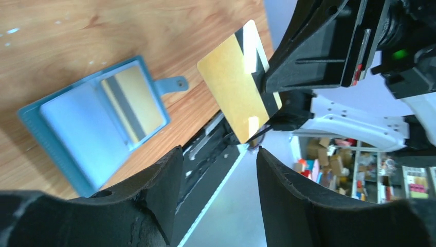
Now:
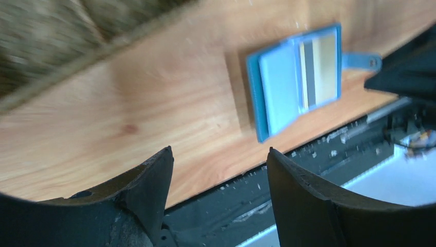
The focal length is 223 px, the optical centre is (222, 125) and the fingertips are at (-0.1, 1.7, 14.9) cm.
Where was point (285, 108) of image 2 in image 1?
[109, 153]
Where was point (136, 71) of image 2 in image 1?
out of view
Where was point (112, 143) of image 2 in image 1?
out of view
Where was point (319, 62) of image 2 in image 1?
[131, 94]
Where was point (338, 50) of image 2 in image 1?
[149, 79]
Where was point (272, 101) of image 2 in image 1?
[84, 154]
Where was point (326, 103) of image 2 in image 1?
[158, 130]
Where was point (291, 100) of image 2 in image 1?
[115, 141]
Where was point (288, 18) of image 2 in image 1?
[77, 59]
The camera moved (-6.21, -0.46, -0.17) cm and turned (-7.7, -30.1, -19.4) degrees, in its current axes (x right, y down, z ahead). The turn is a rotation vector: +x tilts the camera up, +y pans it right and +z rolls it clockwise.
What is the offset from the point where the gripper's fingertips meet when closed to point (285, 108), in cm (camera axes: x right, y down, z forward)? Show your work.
In image 1: (109, 153)
Lens distortion: small
Corrected for the turn = (109, 153) rotated by (7.7, 30.1, 19.4) degrees = (235, 105)
Shift in x = 235 - 285 = -50 px
Pixels from centre = 235 - 222 = 13 px
Depth = (focal length * move right - pixels from centre * move ahead) / shift = (223 * (-6.21) - 13 * (-0.17)) / (-50) = (-1384.83 - (-2.21)) / (-50) = -1382.62 / (-50) = 27.7 cm
Right of the camera = (x - centre x) * depth / focal length = (285 - 222) * 27.7 / 223 = 7.8 cm
Down from the camera = (y - centre y) * depth / focal length = (108 - 125) * 27.7 / 223 = -2.1 cm
From the fingertips = (right, down, depth) - fingertips = (7.8, -2.1, 27.7) - (-0.1, 1.7, 14.9) = (7.9, -3.8, 12.8) cm
Would the fingertips close on that exact spot? no
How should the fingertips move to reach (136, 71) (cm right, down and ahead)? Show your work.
In image 1: out of view, so can't triangulate
Depth by eye ≈ 21.3 cm
Right of the camera = (x - centre x) * depth / focal length = (136 - 222) * 21.3 / 223 = -8.2 cm
Down from the camera = (y - centre y) * depth / focal length = (71 - 125) * 21.3 / 223 = -5.2 cm
From the fingertips = (right, down, depth) - fingertips = (-8.2, -5.2, 21.3) - (-0.1, 1.7, 14.9) = (-8.1, -6.9, 6.4) cm
Would the fingertips close on that exact spot? no
